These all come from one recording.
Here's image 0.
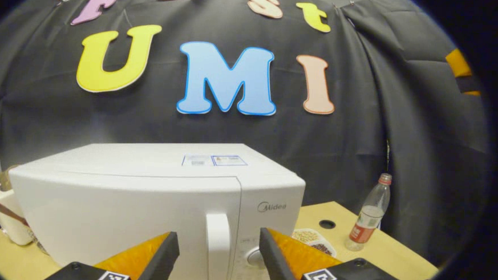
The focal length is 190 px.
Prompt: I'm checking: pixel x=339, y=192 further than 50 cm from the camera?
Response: yes

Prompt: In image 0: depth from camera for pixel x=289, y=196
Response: 18.5 cm

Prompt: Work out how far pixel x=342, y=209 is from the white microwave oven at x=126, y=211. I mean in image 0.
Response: 68.6 cm

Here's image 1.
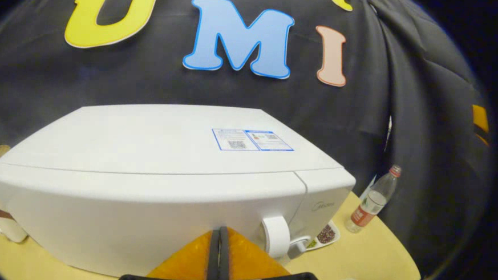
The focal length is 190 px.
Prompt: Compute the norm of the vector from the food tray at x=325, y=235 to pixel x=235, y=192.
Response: 40.3 cm

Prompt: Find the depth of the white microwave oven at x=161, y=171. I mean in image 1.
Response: 12.6 cm

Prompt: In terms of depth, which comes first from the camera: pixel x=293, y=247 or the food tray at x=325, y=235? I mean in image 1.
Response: pixel x=293, y=247

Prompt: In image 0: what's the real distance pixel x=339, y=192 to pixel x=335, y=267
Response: 78.7 cm

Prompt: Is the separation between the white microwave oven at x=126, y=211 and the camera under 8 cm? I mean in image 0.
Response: no

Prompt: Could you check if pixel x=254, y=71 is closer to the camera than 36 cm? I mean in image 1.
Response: no

